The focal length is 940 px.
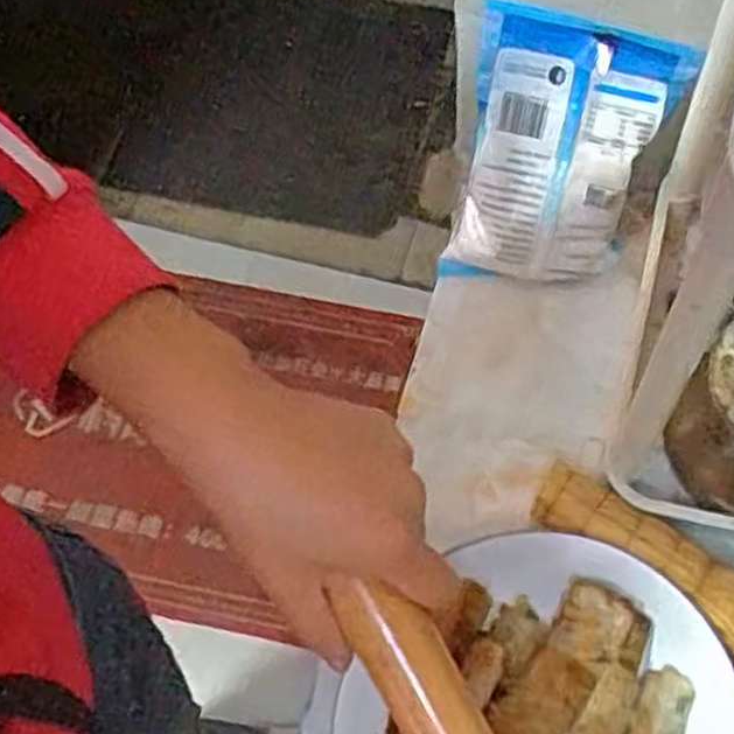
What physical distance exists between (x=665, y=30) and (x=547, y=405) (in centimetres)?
21.8

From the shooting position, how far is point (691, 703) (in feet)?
1.463

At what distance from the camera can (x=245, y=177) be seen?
29.27 inches

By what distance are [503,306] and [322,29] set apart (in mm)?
210

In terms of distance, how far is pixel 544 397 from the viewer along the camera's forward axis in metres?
0.550

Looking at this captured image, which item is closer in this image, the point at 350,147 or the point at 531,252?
the point at 531,252

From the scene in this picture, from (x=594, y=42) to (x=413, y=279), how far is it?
0.963 meters

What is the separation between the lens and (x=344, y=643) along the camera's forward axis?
1.193ft

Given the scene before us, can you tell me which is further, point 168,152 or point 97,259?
point 168,152

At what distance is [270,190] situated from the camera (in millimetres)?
743

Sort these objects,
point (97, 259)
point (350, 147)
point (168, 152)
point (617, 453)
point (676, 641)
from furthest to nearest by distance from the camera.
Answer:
1. point (168, 152)
2. point (350, 147)
3. point (617, 453)
4. point (676, 641)
5. point (97, 259)

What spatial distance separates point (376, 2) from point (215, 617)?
2.939 feet

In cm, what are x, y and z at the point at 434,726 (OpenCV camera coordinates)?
(2.5, 13.1, 34.4)

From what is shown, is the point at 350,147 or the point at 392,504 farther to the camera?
the point at 350,147

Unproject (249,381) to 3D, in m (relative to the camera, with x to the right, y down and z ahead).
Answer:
(-0.042, 0.005, 0.349)

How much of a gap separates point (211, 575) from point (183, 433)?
0.966 meters

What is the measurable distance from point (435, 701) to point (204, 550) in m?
0.961

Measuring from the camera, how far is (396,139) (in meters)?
0.632

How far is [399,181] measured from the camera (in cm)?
66.0

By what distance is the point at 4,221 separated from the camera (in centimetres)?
32.6

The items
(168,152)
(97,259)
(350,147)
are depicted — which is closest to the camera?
(97,259)

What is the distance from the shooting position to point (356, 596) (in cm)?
35.0

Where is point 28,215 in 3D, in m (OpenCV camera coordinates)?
(-0.113, -0.051, 0.327)
